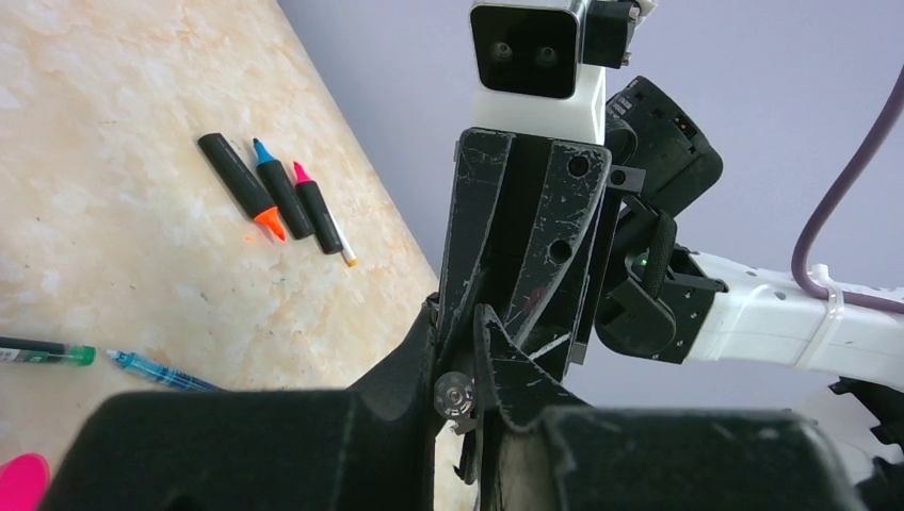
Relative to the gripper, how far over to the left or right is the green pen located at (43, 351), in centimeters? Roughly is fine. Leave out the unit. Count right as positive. -18
